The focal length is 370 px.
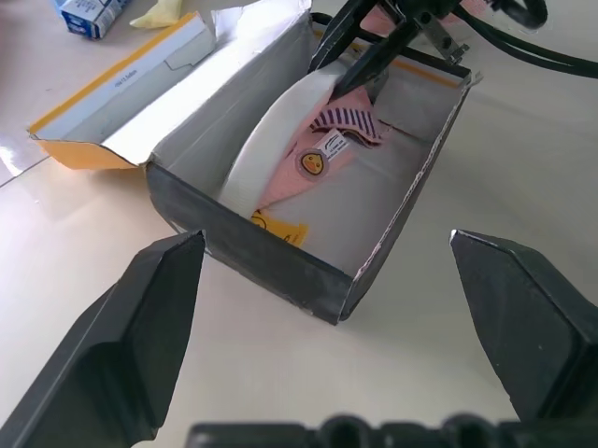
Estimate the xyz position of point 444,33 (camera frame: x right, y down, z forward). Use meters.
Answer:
(0.092, -0.123, 0.233)

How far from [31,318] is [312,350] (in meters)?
0.156

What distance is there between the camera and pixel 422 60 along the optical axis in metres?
0.248

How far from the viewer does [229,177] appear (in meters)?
0.213

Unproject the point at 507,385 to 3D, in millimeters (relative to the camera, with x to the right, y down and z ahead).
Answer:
(43, 33, 75)

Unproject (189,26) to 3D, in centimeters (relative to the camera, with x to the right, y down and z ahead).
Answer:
(-9.3, -16.8, 30.7)

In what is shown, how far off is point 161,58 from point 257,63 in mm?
102

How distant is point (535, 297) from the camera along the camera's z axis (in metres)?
0.068

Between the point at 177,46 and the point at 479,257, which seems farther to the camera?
the point at 177,46

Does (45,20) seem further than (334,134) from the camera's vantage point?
Yes

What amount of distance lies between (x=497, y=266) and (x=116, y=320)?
7.7cm

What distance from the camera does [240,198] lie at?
0.213 m

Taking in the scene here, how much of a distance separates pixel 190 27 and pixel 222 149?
0.140 meters

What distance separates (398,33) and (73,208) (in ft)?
0.781

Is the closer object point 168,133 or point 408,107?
point 168,133

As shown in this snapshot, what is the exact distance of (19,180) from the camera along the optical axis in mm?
248

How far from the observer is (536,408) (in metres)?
0.067

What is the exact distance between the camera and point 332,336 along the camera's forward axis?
20.4 cm

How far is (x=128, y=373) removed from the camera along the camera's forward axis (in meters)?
0.062

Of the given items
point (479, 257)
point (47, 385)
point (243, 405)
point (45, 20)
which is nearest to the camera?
point (47, 385)

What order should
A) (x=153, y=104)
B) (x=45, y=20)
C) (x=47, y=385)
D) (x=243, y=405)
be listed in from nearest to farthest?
(x=47, y=385) < (x=243, y=405) < (x=153, y=104) < (x=45, y=20)

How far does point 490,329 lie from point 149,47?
312mm

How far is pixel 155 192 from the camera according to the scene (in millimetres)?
200
